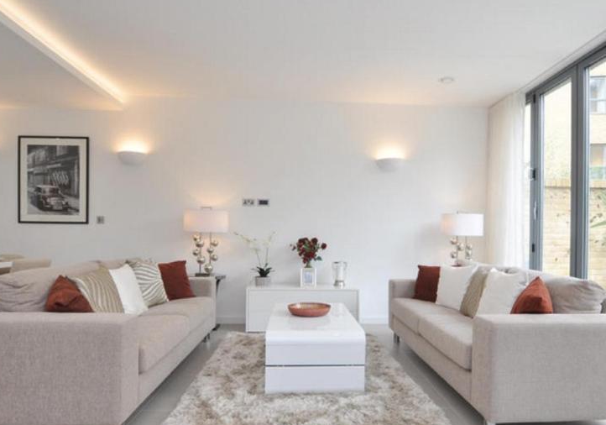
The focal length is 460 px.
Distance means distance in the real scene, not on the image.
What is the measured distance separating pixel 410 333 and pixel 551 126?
2.55 metres

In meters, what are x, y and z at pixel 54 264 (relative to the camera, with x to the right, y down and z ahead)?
(-2.79, 0.60, 5.37)

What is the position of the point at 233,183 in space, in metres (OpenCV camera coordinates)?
(-0.78, -0.32, 5.33)

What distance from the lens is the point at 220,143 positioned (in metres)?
5.35

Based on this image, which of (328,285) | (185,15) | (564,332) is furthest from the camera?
(328,285)

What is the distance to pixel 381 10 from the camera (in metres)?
3.19

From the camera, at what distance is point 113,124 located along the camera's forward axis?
536 cm

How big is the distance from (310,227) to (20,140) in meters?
3.32

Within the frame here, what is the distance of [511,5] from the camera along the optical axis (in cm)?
305

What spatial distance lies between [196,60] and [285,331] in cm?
265

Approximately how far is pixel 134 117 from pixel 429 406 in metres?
4.42

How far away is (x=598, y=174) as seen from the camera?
3628mm

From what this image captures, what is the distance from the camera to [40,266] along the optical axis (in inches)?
176

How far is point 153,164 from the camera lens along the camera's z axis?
5344 millimetres

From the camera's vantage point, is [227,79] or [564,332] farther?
[227,79]

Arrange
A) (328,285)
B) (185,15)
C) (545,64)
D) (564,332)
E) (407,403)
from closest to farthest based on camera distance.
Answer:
(564,332) → (407,403) → (185,15) → (545,64) → (328,285)

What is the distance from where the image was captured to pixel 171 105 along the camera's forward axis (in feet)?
17.6

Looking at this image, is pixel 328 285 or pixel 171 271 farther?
pixel 328 285

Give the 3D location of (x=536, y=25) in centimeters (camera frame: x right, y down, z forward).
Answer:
(172, -137, 333)

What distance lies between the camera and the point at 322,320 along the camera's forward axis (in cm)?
316

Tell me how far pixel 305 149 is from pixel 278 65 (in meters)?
1.24

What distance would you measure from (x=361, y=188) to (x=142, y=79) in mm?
2549

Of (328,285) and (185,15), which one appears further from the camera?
(328,285)
